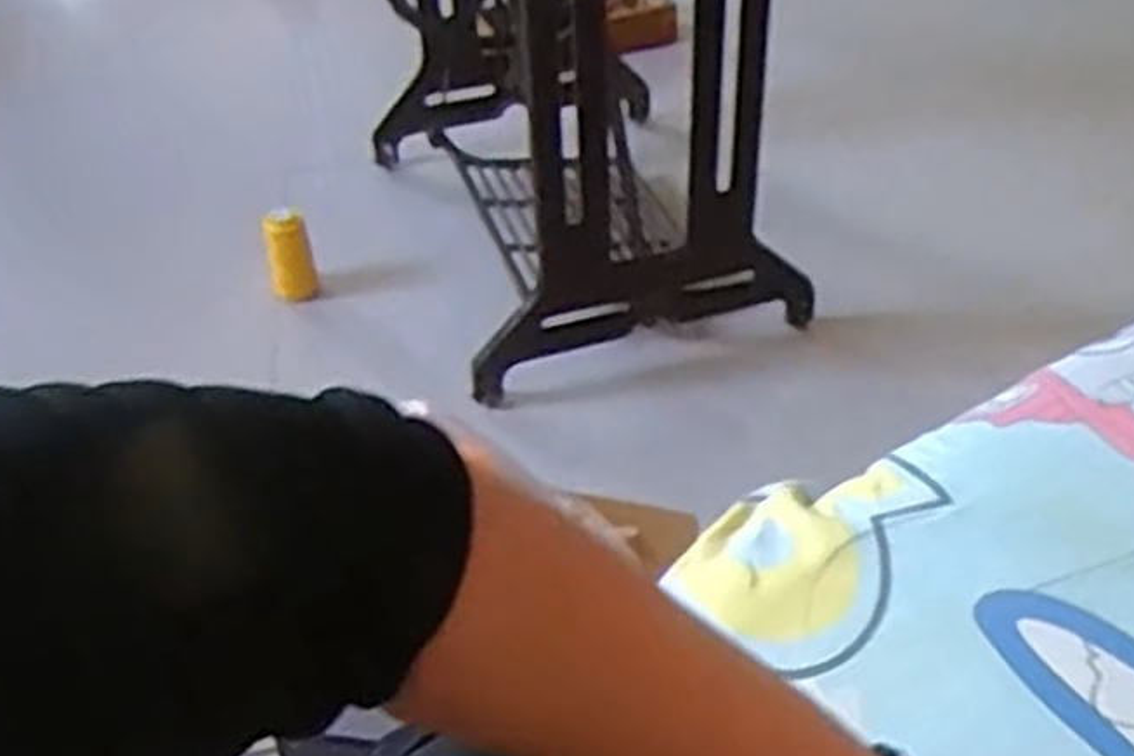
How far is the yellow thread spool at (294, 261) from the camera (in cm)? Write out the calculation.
Edges: (278, 209), (299, 302)
True size ≈ 11.8 cm
Size in pixels = sqrt((299 - 278)^2 + (302 - 209)^2) = 95 px
Focal length ≈ 1240 px
Depth = focal length * true size / size in pixels = 1240 * 11.8 / 95 = 154.0 cm
